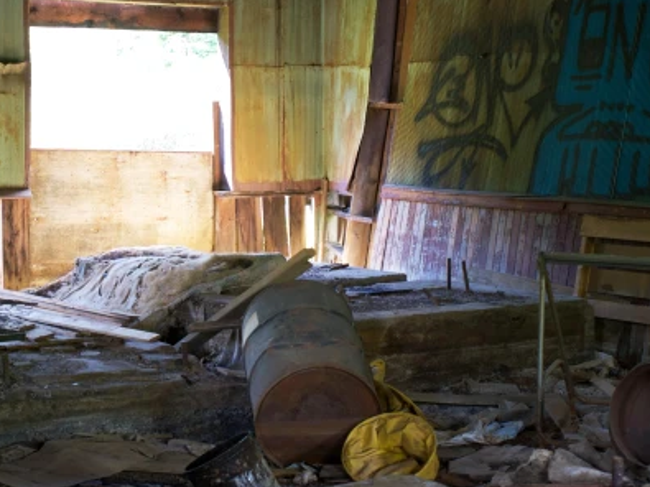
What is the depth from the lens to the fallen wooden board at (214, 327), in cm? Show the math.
Edges: (188, 327), (240, 325)
Physical size across the line of sight ≈ 34.7 cm
Size in pixels = √((240 - 188)² + (327 - 325)²) = 52 px
Focal length ≈ 1120 px
Depth = focal length × physical size / size in pixels = 1120 × 34.7 / 52 = 747.4 cm
